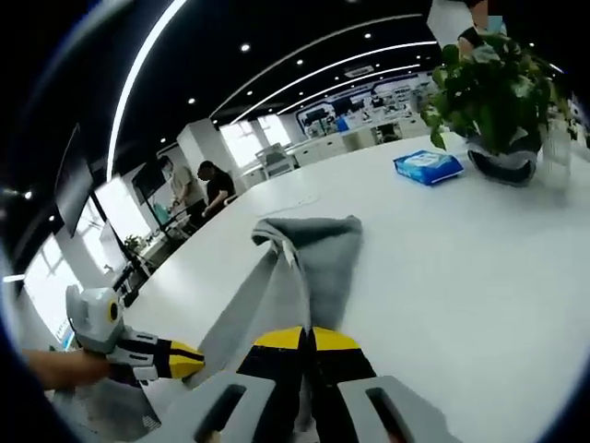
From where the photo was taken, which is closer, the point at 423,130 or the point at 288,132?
the point at 423,130

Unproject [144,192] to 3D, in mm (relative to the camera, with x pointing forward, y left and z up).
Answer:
(1465, 1643, 450)

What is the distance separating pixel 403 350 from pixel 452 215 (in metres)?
0.212

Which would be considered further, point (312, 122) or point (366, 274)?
point (312, 122)

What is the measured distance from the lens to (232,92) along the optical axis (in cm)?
312.6

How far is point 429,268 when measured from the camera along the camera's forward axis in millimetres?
182

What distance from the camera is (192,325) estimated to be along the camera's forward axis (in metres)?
0.265

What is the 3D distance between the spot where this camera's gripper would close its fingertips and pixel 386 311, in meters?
0.081

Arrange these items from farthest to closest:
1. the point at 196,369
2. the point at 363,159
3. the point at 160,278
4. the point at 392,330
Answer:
the point at 363,159 → the point at 160,278 → the point at 196,369 → the point at 392,330

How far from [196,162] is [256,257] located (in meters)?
4.016

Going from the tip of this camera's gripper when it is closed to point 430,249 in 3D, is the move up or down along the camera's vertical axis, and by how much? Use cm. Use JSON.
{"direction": "up", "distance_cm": 3.9}

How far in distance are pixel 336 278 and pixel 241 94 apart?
193.67 inches

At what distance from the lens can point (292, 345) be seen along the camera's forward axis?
84 millimetres

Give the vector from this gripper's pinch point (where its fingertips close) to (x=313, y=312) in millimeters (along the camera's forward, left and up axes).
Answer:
(67, 1, -25)

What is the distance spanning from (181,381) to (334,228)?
0.321 meters

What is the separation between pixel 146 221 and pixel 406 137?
4.952m

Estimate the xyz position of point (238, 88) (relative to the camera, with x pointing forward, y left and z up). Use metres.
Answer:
(3.052, 1.386, 3.119)

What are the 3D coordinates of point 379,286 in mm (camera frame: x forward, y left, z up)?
(197, -82, -55)

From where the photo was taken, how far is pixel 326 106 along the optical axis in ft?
15.878

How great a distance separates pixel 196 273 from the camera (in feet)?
1.456

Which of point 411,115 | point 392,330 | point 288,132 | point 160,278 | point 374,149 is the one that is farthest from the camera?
point 288,132

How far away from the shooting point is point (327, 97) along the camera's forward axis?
16.474 ft

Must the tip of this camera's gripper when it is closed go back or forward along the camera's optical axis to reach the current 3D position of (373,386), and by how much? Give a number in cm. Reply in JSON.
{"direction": "back", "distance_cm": 7.7}

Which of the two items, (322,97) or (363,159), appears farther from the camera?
(322,97)

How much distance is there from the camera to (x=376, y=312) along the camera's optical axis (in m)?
0.171

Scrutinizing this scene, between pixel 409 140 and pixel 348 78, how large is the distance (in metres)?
5.791

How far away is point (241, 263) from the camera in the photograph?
0.384 metres
